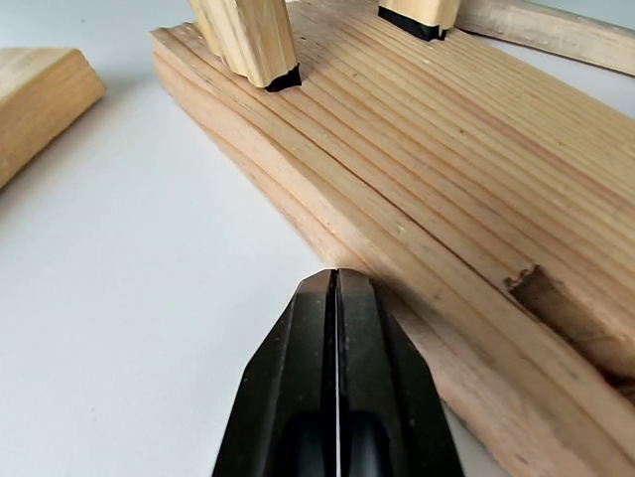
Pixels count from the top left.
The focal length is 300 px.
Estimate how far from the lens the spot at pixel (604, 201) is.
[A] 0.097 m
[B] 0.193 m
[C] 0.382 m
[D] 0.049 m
[A]
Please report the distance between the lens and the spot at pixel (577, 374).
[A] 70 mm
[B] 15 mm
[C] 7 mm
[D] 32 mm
[A]
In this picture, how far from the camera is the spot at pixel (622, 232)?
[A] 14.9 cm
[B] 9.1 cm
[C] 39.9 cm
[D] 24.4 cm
[B]
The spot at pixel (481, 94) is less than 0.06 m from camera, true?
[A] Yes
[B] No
[B]
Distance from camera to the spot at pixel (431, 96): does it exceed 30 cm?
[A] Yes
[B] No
[B]
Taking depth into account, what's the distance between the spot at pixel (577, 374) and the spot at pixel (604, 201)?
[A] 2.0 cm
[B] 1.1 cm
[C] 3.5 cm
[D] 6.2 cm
[D]
